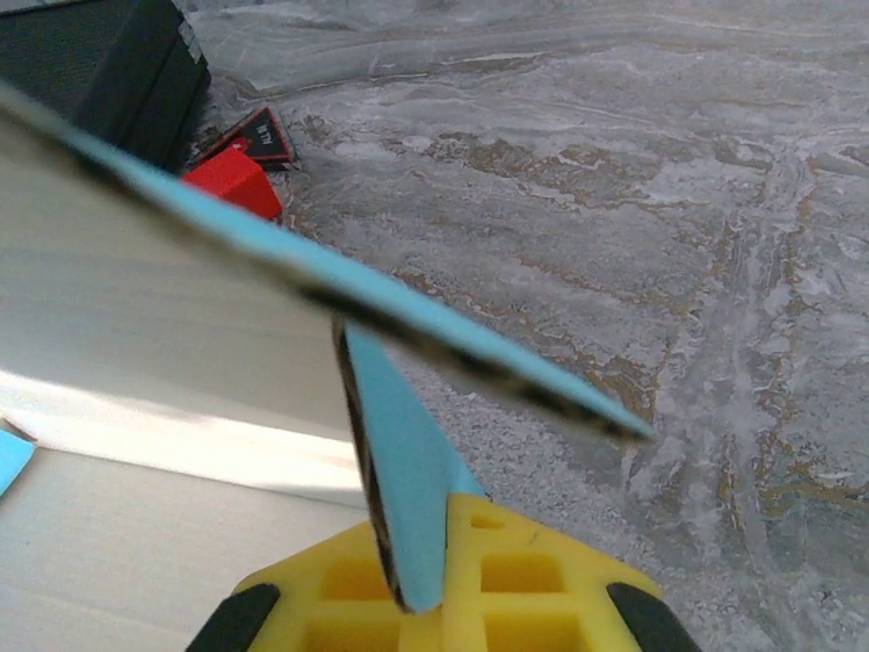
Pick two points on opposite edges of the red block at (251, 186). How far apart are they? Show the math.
True size ≈ 4.0 cm
Edges: (204, 162), (279, 200)
Size in pixels = sqrt((279 - 204)^2 + (200 - 162)^2) = 84 px
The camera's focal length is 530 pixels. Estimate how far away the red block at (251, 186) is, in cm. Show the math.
Distance from the camera = focal length * true size / size in pixels = 530 * 4.0 / 84 = 25.2 cm
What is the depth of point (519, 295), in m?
0.23
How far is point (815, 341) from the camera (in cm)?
19.7
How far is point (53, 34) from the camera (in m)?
0.29
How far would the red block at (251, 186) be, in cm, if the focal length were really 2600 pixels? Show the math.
Distance from the camera = focal length * true size / size in pixels = 2600 * 4.0 / 84 = 123.8 cm
